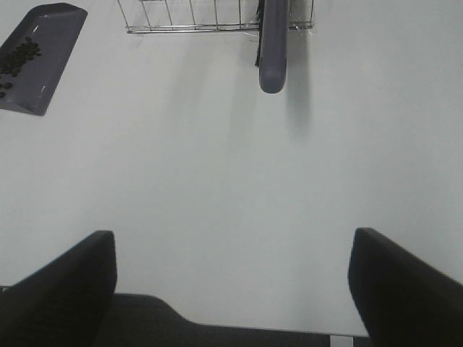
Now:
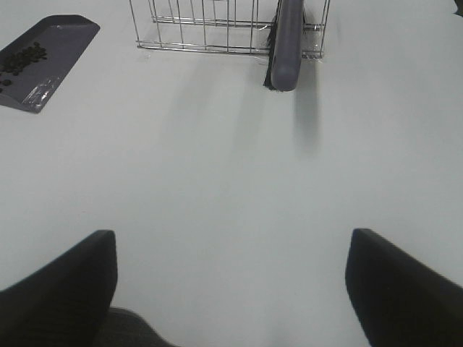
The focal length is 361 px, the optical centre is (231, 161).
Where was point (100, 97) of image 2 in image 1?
[98, 93]
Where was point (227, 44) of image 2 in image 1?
[216, 22]
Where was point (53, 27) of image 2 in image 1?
[42, 17]
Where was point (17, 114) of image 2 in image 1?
[23, 118]
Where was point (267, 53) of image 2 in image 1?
[257, 28]
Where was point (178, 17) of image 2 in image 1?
out of view
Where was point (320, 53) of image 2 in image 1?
[309, 23]
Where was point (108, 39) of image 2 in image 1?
[97, 26]
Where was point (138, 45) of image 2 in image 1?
[128, 30]
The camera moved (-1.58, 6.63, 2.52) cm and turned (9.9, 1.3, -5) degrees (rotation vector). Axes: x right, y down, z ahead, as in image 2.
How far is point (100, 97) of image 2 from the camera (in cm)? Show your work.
Match in image 1: (98, 93)
Lens distortion: small
Corrected for the turn = (98, 93) rotated by (-9.9, -1.3, 5) degrees = (95, 144)
Shift in y = 144 - 97 = 47 px
Pixels from centre = 144 - 161 = -17 px
Depth = (focal length * move down - pixels from centre * move ahead) / shift = (361 * 6.63 - (-17) * 2.52) / 47 = (2393.43 - (-42.84)) / 47 = 2436.27 / 47 = 51.8 cm
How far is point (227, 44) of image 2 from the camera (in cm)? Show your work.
Match in image 1: (216, 22)
Lens distortion: small
Corrected for the turn = (216, 22) rotated by (-9.9, -1.3, 5) degrees = (218, 89)
Shift in y = 89 - 44 = 45 px
Pixels from centre = 89 - 161 = -72 px
Depth = (focal length * move down - pixels from centre * move ahead) / shift = (361 * 6.63 - (-72) * 2.52) / 45 = (2393.43 - (-181.44)) / 45 = 2574.87 / 45 = 57.2 cm
